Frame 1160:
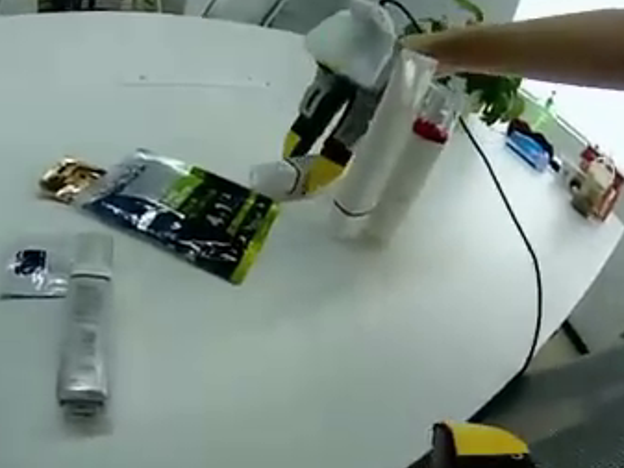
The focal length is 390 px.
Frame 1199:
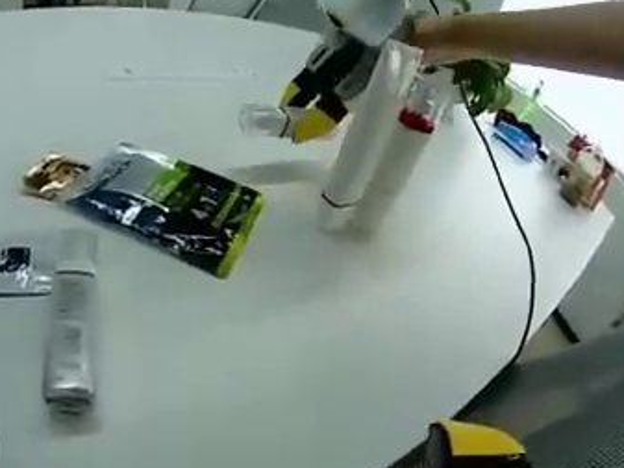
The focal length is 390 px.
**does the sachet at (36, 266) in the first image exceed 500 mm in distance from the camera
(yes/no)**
no

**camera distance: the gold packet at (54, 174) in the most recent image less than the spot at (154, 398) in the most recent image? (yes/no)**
no

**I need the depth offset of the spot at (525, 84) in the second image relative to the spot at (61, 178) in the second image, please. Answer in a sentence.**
My estimate is 1836 mm.

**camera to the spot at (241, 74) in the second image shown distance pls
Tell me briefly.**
Roughly 660 mm.

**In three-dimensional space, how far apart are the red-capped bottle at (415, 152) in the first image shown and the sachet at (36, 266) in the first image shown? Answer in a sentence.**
It's about 333 mm.

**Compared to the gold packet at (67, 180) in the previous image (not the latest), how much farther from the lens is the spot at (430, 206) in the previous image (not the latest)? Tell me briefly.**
Roughly 229 mm.

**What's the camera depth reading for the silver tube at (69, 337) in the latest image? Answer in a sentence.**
That's 173 mm.

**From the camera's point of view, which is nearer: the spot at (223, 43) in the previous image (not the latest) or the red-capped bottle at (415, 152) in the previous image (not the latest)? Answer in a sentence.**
Pretty sure it's the red-capped bottle at (415, 152) in the previous image (not the latest).

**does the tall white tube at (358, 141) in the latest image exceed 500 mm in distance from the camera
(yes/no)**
no

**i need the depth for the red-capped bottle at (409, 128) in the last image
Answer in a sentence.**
The depth is 341 mm.

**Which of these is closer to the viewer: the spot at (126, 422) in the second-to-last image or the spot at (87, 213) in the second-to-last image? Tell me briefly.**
Going with the spot at (126, 422) in the second-to-last image.

